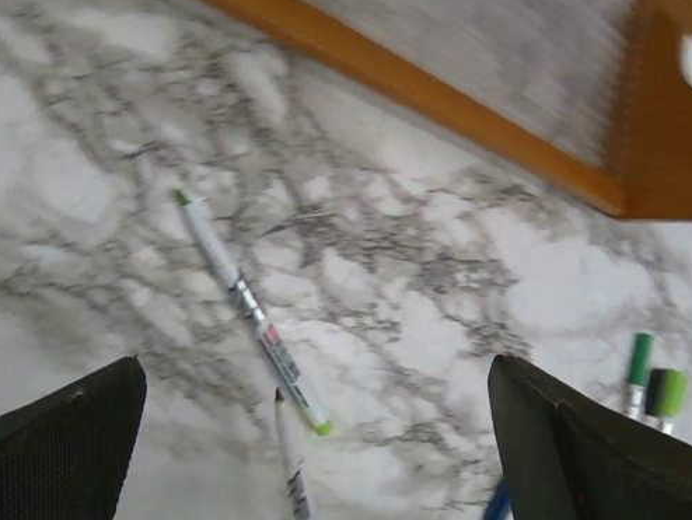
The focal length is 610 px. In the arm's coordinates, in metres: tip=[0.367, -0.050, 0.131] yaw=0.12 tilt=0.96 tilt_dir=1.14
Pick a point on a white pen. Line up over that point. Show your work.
White pen: at (227, 272)
Spot straight below the gripper: (146, 314)
Error right in the picture ≈ 0.036 m
Error up in the picture ≈ 0.016 m
Picture right, in the arm's axes = (cos(yaw), sin(yaw)) = (cos(0.12), sin(0.12)) = (0.993, 0.120)
Picture up, in the arm's axes = (-sin(yaw), cos(yaw)) = (-0.120, 0.993)
Move = error right * picture right + error up * picture up = 0.036 * (0.993, 0.120) + 0.016 * (-0.120, 0.993) = (0.034, 0.020) m
Goal = tip + move = (0.367, -0.050) + (0.034, 0.020) = (0.401, -0.030) m
Distance to move = sqrt(0.034^2 + 0.020^2) = 0.039 m
Lined up already (within 0.02 m)? 0.039 >= 0.02, so no
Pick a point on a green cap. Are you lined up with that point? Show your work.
Green cap: at (643, 341)
Spot straight below the gripper: (146, 314)
Error right in the picture ≈ 0.398 m
Error up in the picture ≈ -0.055 m
Picture right, in the arm's axes = (cos(yaw), sin(yaw)) = (cos(0.12), sin(0.12)) = (0.993, 0.120)
Picture up, in the arm's axes = (-sin(yaw), cos(yaw)) = (-0.120, 0.993)
Move = error right * picture right + error up * picture up = 0.398 * (0.993, 0.120) + (-0.055) * (-0.120, 0.993) = (0.402, -0.007) m
Goal = tip + move = (0.367, -0.050) + (0.402, -0.007) = (0.769, -0.057) m
Distance to move = sqrt(0.402^2 + (-0.007)^2) = 0.402 m
Lined up (within 0.02 m)? 0.402 >= 0.02, so no
